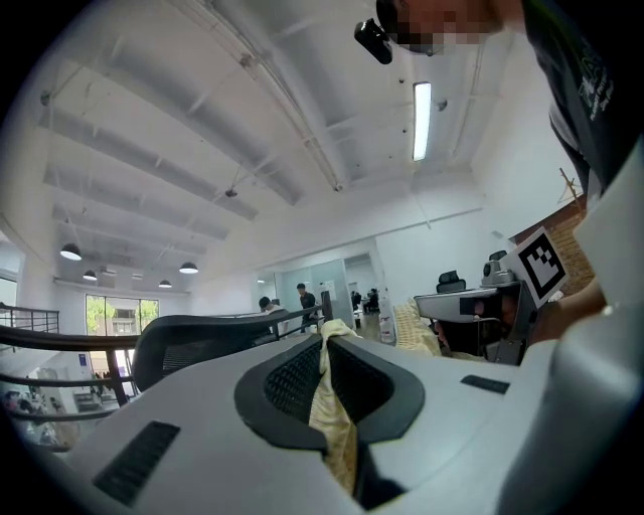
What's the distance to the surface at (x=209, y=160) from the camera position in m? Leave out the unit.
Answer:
2.18
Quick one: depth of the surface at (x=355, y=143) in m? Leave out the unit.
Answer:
2.24
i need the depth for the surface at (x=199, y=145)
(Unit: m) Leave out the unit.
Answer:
1.81
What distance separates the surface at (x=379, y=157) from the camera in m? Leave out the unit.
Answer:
2.56
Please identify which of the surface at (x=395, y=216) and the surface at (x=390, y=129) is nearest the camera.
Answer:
surface at (x=390, y=129)
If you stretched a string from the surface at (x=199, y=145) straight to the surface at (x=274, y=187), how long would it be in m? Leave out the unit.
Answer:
1.69
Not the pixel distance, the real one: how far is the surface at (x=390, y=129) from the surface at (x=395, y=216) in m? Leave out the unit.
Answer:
1.63
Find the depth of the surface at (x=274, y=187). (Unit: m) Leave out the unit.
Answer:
3.09
